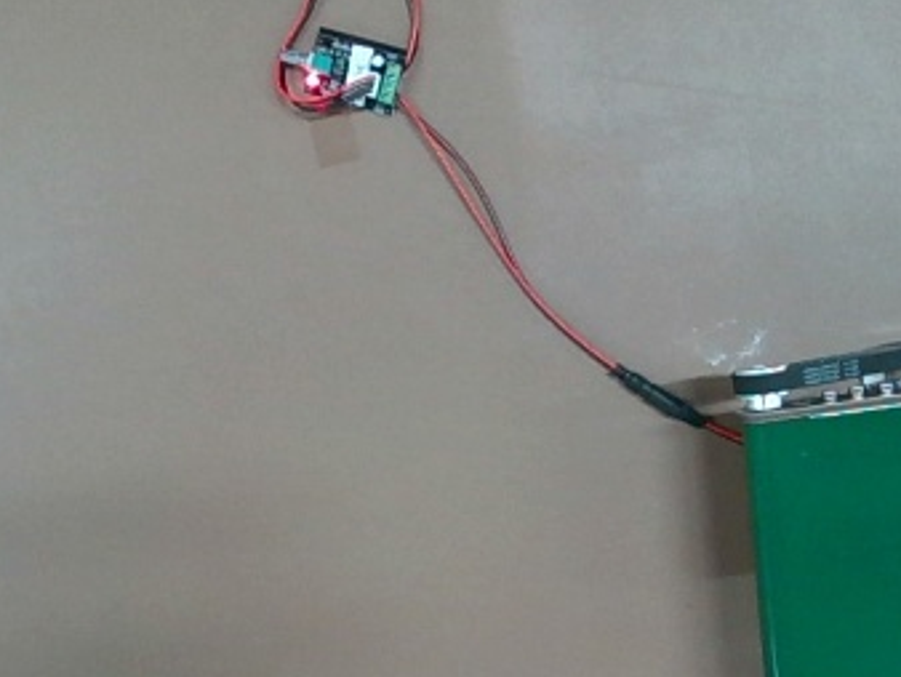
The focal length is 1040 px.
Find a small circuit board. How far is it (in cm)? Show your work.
Pixel: (345, 59)
Opposite edges: (310, 59), (398, 83)
Apparent size = √((398 − 310)² + (83 − 59)²) = 91 px
True size ≈ 4.8 cm
Depth = focal length × true size / apparent size = 1040 × 4.8 / 91 = 54.9 cm
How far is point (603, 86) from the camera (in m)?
0.56
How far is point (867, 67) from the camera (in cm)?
55.3
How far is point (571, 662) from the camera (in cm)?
61.3
